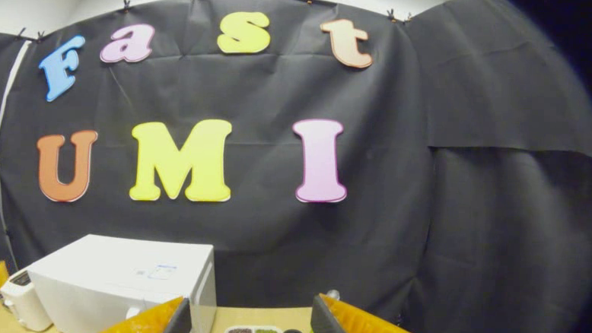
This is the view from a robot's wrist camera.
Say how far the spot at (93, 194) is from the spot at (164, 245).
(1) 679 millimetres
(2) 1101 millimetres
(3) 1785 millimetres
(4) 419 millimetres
(4)
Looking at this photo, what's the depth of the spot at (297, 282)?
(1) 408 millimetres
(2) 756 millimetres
(2)
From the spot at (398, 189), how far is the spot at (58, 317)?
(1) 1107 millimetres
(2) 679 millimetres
(1)
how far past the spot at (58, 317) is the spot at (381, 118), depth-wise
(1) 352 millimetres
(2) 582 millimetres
(2)
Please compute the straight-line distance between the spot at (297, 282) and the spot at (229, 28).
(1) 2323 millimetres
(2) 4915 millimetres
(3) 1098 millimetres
(3)
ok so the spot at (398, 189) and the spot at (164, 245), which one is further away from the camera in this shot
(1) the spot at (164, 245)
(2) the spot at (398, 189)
(2)
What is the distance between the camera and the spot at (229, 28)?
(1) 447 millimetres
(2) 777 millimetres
(2)
